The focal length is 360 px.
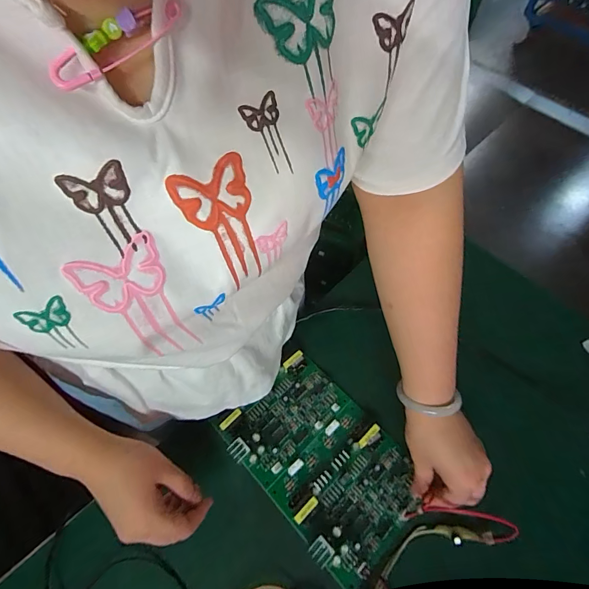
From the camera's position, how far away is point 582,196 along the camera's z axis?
185.1 cm

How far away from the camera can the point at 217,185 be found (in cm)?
18.5

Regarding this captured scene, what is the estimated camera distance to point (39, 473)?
2.331ft

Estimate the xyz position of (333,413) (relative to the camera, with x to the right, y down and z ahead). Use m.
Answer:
(0.050, 0.154, 0.480)

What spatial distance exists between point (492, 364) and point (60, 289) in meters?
0.64

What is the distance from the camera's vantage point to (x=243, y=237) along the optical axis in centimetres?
20.0

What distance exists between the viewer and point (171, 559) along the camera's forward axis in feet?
1.34

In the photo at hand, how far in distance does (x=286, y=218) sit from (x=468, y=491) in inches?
13.00

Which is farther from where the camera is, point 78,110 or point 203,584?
point 203,584

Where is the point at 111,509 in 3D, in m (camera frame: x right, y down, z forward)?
(-0.169, 0.198, 0.336)

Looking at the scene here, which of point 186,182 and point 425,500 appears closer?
point 186,182

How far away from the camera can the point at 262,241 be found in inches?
8.14

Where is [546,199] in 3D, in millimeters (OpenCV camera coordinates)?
(1341, -507, 1973)

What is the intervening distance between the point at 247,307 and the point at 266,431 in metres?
0.25

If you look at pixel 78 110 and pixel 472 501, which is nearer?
pixel 78 110

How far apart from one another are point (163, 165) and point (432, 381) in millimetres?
312

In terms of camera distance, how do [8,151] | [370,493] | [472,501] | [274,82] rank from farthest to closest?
[370,493]
[472,501]
[274,82]
[8,151]

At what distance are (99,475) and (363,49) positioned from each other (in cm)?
38.9

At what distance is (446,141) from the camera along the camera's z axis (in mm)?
261

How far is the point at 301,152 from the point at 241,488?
0.41 metres

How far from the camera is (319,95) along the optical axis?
0.587ft

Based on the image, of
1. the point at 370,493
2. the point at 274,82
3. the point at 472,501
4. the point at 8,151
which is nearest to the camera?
the point at 8,151

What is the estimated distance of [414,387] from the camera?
375mm
